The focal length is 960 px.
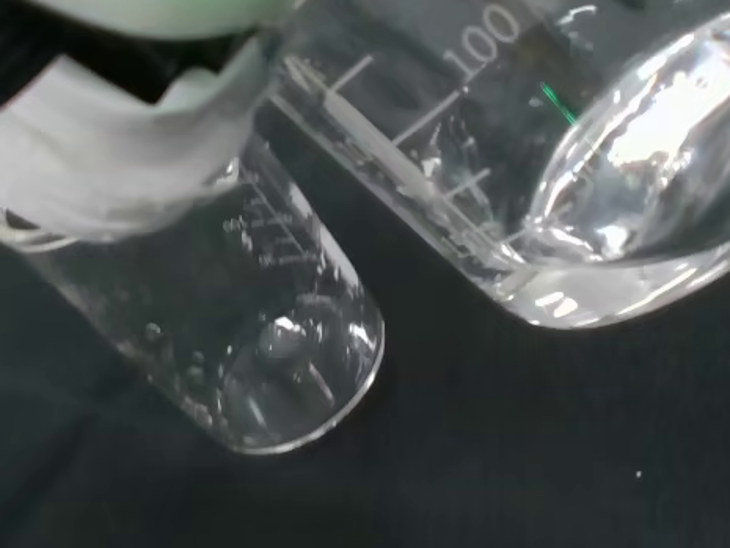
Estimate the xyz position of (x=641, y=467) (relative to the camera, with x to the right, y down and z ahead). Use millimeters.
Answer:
(62, 44, 217)

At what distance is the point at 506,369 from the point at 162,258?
0.094 meters

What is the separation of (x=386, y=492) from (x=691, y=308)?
0.089 meters

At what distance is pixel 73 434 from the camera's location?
0.317 metres

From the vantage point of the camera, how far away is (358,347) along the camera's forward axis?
0.269m

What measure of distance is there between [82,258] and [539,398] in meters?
0.117

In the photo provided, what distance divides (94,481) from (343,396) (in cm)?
8.9

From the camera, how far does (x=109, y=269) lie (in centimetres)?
22.6

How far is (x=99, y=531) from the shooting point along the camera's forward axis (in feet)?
0.918

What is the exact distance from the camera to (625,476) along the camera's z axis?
0.712 feet

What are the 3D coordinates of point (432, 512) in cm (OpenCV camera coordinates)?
(1.7, 5.8, 23.3)

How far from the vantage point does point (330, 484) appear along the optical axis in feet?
0.830

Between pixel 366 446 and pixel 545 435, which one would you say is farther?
pixel 366 446

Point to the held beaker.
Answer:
(594, 135)

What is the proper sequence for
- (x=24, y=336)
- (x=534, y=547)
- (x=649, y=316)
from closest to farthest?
(x=534, y=547) < (x=649, y=316) < (x=24, y=336)

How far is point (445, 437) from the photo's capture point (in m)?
0.247

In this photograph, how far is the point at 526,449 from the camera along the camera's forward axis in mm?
234

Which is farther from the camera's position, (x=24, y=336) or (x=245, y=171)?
(x=24, y=336)

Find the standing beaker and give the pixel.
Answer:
(262,341)
